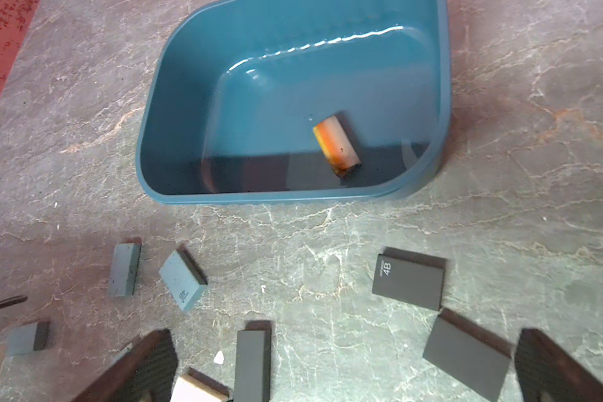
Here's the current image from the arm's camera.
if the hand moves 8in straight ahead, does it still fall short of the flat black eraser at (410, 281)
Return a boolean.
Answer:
False
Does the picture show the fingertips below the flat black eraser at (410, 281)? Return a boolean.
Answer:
True
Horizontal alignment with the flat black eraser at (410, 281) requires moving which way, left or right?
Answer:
right
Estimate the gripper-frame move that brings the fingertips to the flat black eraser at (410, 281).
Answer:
Right by 1.6in; down by 3.2in; forward by 4.2in
